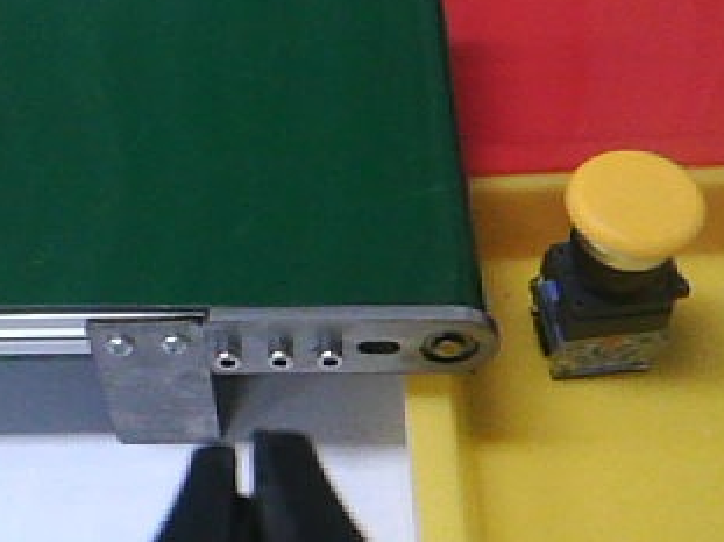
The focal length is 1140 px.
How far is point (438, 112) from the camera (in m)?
0.358
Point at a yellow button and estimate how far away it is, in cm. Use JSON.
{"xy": [634, 203], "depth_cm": 32.2}
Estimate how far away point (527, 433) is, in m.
0.363
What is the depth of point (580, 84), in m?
0.460
